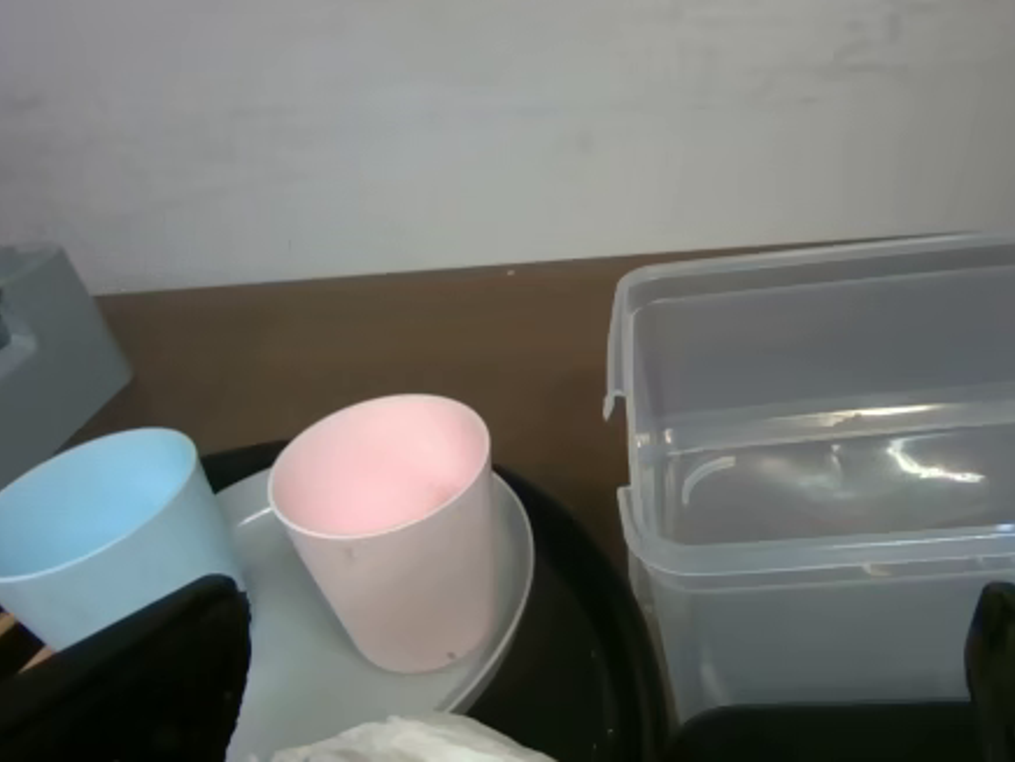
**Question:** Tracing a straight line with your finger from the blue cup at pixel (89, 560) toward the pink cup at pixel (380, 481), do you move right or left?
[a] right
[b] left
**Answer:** [a] right

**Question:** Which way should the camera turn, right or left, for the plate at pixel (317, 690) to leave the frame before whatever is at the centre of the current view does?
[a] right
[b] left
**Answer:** [a] right

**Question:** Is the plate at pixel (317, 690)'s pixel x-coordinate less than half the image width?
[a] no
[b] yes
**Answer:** [b] yes

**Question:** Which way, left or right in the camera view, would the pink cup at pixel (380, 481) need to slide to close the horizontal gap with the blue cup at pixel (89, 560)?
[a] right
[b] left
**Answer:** [b] left

